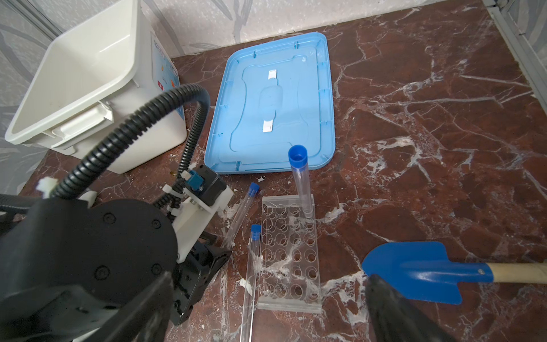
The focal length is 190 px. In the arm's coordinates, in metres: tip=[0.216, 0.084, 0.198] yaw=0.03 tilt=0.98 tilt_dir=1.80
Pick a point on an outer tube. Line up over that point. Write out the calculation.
Outer tube: pixel (297, 152)
Where the gripper would land: (305, 281)
Gap right in the picture ≈ 0.020 m (measured parallel to the ground, though from here the point appears left of the landing spot)
Gap up in the picture ≈ 0.088 m
Picture right, in the arm's axes = (cos(yaw), sin(yaw)) = (cos(0.03), sin(0.03)) = (1.000, 0.030)
Picture up, in the arm's axes = (-sin(yaw), cos(yaw)) = (-0.030, 1.000)
Move = gap right × picture right + gap up × picture up = 0.020 × (1.000, 0.030) + 0.088 × (-0.030, 1.000) = (0.017, 0.089) m
Target = tip + move = (0.216, 0.084) + (0.017, 0.089) = (0.233, 0.173) m
Length of the move = √(0.017² + 0.089²) = 0.091 m
Lined up to begin with (within 0.02 m)? 0.091 ≥ 0.02, so no
